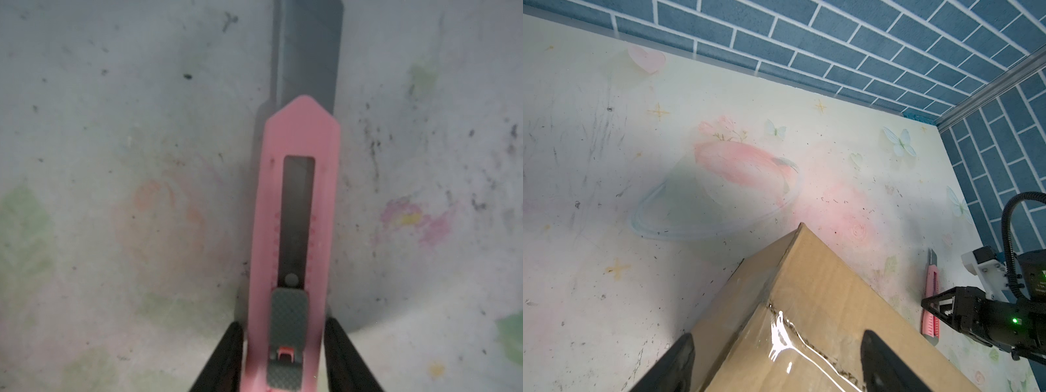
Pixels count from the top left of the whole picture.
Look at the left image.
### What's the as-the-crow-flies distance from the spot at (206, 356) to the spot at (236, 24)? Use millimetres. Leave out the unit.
125

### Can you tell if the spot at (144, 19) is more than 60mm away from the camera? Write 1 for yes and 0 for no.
1

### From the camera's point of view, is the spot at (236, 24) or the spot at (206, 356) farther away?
spot at (206, 356)

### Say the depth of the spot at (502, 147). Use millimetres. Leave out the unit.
72

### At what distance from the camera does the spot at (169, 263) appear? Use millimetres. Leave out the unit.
94

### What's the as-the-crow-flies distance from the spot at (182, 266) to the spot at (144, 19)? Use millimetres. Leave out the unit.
82

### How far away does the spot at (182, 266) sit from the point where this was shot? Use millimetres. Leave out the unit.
93

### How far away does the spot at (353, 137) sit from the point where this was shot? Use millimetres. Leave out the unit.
76

